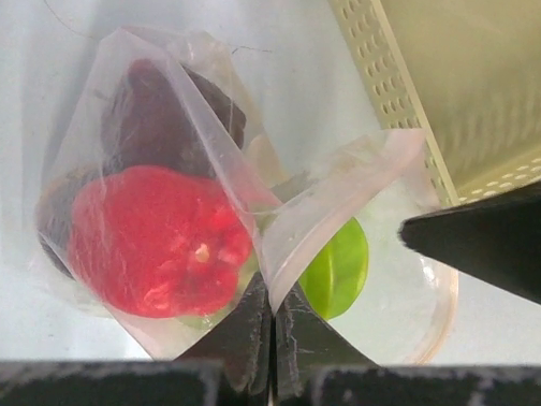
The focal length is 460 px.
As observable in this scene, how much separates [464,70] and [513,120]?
0.062 metres

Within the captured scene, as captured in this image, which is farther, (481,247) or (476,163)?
(476,163)

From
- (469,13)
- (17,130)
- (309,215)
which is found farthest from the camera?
(469,13)

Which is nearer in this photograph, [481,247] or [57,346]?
[481,247]

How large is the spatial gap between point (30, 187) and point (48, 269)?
6.0cm

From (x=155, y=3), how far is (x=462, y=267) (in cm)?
27.4

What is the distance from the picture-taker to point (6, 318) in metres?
0.334

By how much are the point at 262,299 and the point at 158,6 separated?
0.941 feet

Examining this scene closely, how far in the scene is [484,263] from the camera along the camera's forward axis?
20.2 cm

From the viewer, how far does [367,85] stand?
35.6 centimetres

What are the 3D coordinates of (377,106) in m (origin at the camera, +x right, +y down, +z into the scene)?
(0.082, -0.073, 0.356)

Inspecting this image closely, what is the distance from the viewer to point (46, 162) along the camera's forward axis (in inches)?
13.08

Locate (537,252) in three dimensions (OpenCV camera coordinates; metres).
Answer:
(0.110, 0.021, 0.185)

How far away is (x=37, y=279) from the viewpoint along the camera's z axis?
336 mm

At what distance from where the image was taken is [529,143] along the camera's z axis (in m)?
0.389

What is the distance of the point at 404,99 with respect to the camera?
30.4 cm

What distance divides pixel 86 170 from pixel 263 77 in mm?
145

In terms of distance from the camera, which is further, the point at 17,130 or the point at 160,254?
the point at 17,130

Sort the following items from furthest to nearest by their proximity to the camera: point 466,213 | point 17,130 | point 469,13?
1. point 469,13
2. point 17,130
3. point 466,213

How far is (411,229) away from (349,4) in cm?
18.6

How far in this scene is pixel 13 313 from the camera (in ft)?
1.097

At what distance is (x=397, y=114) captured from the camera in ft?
1.066

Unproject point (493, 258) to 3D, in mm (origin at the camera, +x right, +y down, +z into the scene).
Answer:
(97, 24, 198)
